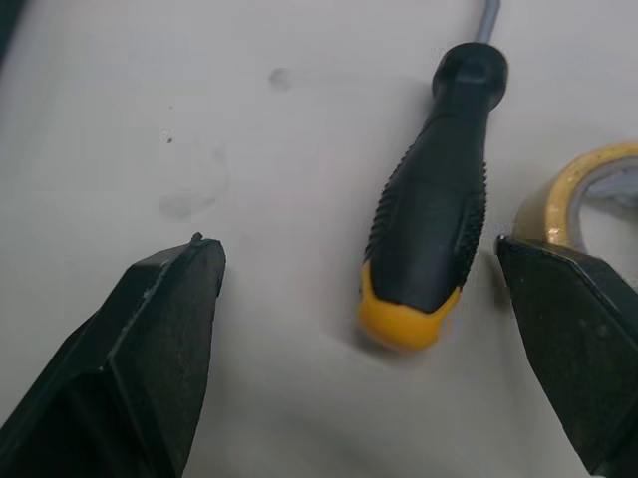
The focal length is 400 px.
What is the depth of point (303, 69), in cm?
13.0
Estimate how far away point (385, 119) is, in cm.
12.3
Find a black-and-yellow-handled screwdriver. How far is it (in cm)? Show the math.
Pixel: (428, 219)
Endpoints: (402, 161), (484, 184)
Apparent size = √((484 - 402)² + (184 - 161)²) = 85 px
Real size ≈ 2.0 cm
Depth = focal length × real size / apparent size = 400 × 2.0 / 85 = 9.4 cm
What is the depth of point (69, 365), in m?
0.06
